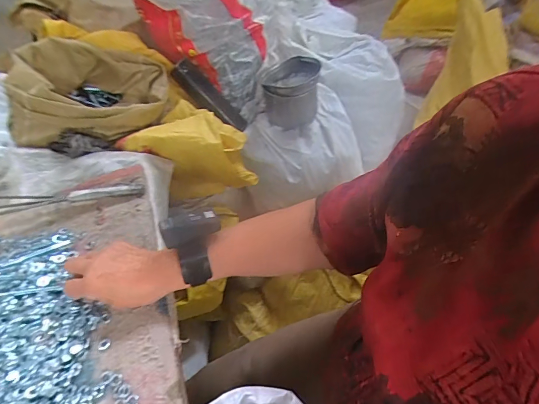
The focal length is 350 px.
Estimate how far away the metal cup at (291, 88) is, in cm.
89.6
